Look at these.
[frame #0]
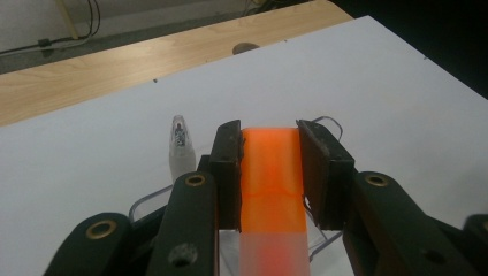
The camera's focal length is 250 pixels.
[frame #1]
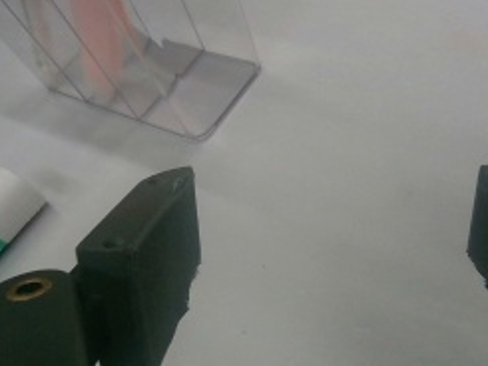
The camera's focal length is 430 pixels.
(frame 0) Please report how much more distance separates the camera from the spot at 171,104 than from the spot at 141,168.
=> roughly 1.9 inches
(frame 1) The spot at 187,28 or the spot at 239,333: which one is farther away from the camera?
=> the spot at 187,28
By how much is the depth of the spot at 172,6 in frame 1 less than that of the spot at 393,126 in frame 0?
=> 5.1 inches
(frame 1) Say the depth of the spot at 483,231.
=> roughly 3.5 inches
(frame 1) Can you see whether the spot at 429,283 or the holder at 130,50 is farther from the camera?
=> the holder at 130,50
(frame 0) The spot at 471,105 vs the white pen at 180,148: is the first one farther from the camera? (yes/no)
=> yes
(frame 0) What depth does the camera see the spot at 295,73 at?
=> roughly 13.3 inches
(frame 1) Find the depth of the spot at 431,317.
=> roughly 5.4 inches
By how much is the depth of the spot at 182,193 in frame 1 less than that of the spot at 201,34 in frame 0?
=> 11.7 inches
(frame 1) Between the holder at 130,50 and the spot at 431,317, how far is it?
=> roughly 5.9 inches
